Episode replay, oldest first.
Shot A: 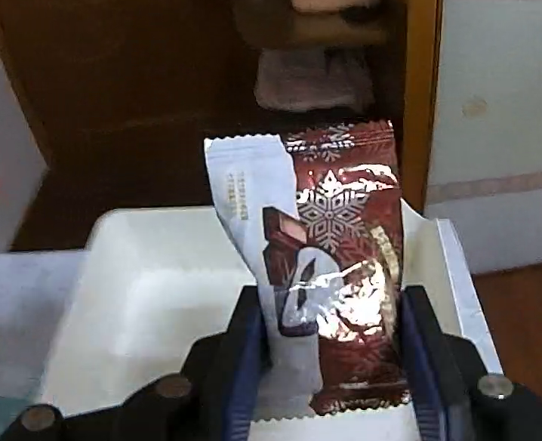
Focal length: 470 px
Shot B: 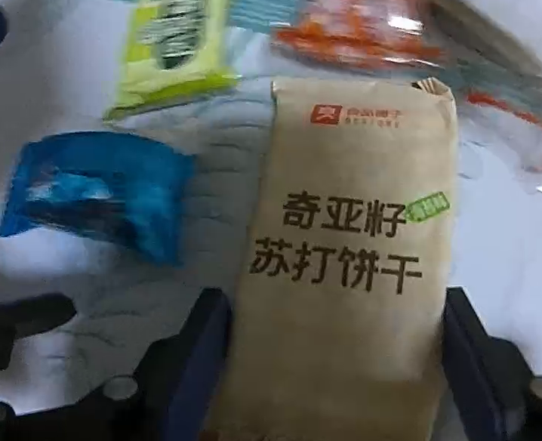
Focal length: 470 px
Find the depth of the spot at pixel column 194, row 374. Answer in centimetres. 9.0cm
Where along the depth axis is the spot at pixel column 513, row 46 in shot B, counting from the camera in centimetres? 10.0cm
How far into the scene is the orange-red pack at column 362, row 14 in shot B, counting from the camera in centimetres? 12.8cm
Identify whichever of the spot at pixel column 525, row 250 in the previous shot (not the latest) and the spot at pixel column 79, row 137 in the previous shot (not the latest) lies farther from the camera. the spot at pixel column 79, row 137 in the previous shot (not the latest)
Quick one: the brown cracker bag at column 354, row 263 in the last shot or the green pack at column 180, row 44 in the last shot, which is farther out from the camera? the green pack
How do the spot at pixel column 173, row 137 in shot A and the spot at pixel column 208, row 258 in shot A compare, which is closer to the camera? the spot at pixel column 208, row 258 in shot A
